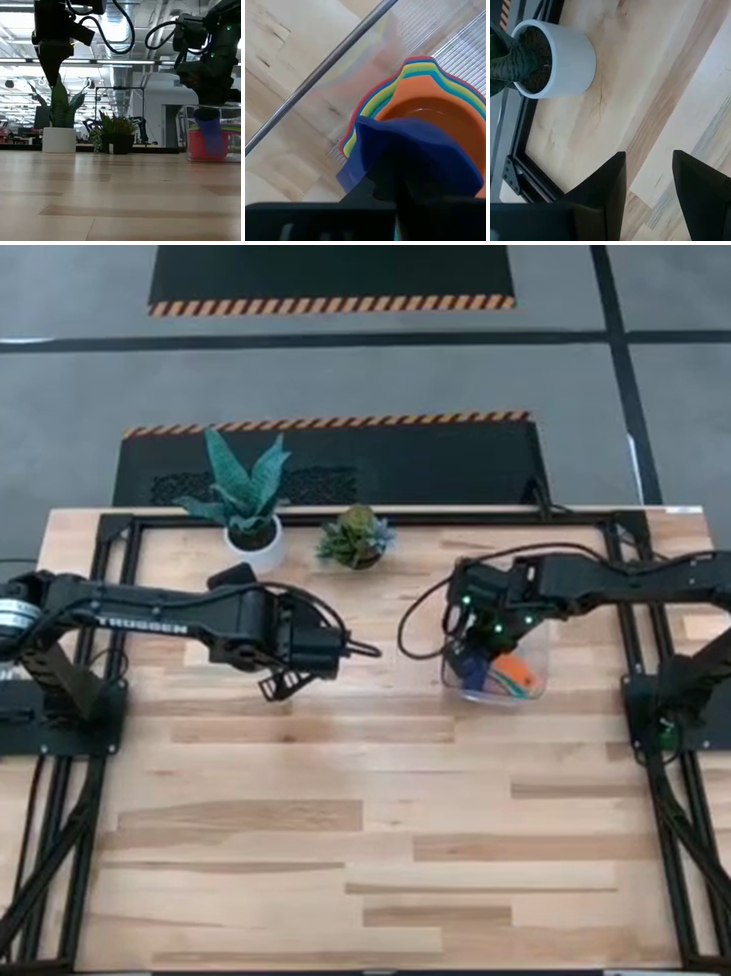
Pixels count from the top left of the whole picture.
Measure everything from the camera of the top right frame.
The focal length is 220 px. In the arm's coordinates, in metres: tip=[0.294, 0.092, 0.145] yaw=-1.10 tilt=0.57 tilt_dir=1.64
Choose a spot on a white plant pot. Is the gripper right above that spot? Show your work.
White plant pot: at (556, 63)
Where the gripper would land: (709, 123)
Gap right in the picture ≈ -0.161 m
Gap up in the picture ≈ 0.070 m
Picture right, in the arm's axes = (cos(yaw), sin(yaw)) = (cos(-1.10), sin(-1.10)) = (0.454, -0.891)
Picture up, in the arm's axes = (-sin(yaw), cos(yaw)) = (0.891, 0.454)
Move = gap right × picture right + gap up × picture up = -0.161 × (0.454, -0.891) + 0.070 × (0.891, 0.454) = (-0.011, 0.175) m
Target = tip + move = (0.294, 0.092) + (-0.011, 0.175) = (0.283, 0.267) m
Distance to move = √((-0.011)² + 0.175²) = 0.175 m
Lined up (within 0.02 m)? 0.175 ≥ 0.02, so no
